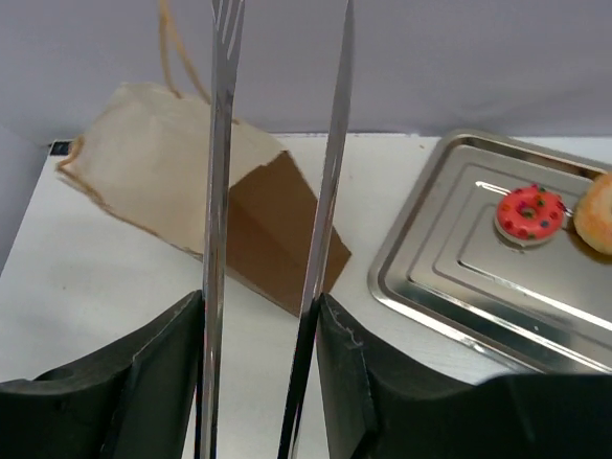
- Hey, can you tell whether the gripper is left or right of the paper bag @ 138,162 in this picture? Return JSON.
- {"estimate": "right"}
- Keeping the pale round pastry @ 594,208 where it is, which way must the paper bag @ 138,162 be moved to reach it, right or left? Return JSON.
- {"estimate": "right"}
